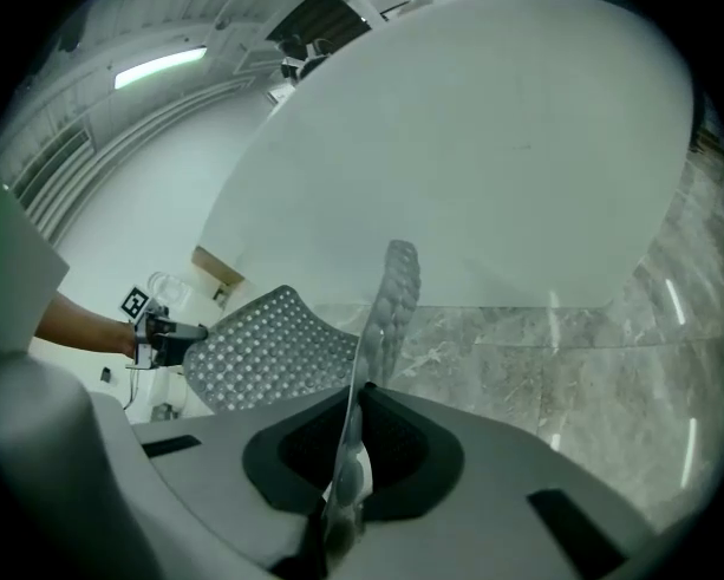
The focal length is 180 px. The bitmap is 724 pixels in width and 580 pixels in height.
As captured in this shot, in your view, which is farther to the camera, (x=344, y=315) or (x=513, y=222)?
(x=344, y=315)

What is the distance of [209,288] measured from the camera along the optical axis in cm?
202.5

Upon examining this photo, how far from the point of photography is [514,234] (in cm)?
25.0

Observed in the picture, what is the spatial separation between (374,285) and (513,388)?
0.462 metres

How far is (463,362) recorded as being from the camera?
40.2 cm

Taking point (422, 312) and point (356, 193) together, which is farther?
point (422, 312)

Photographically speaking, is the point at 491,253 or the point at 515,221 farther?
the point at 491,253

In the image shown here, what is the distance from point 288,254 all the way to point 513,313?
0.677m

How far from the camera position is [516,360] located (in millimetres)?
332

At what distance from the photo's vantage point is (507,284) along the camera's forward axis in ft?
1.149

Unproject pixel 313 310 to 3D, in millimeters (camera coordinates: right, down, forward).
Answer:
(-235, 97, 843)

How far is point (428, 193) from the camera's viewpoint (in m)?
0.256

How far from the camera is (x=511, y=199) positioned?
20.4 cm

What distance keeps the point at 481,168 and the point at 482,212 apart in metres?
0.075

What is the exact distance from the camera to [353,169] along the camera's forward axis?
256 mm

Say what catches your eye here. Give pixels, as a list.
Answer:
- mat (268,346)

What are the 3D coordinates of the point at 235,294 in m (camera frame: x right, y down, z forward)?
(-1.426, 0.041, 1.765)

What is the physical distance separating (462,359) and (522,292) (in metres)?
0.229
